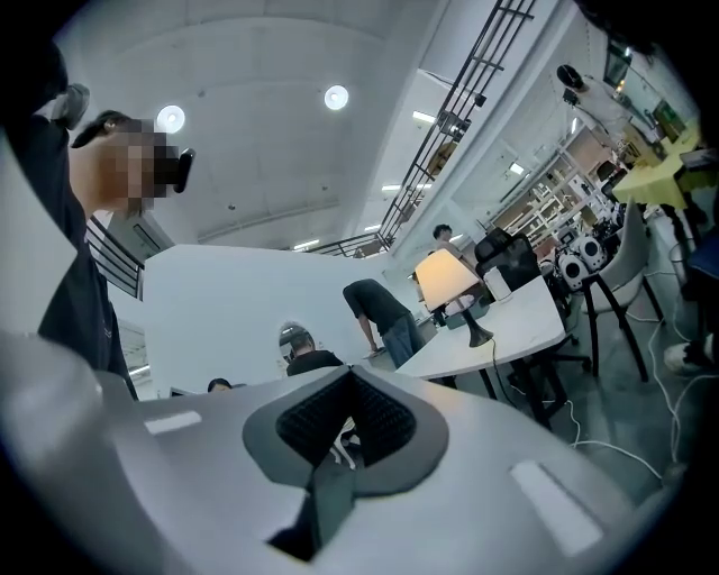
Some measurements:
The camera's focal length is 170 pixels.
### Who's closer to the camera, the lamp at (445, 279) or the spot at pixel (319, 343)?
the lamp at (445, 279)

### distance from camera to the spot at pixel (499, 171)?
roughly 2.60 metres

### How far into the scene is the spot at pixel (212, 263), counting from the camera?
roughly 2.09 metres

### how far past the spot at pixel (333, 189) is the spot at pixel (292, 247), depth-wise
roughly 0.85 metres

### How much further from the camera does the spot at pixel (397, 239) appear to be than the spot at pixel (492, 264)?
roughly 3.31 metres

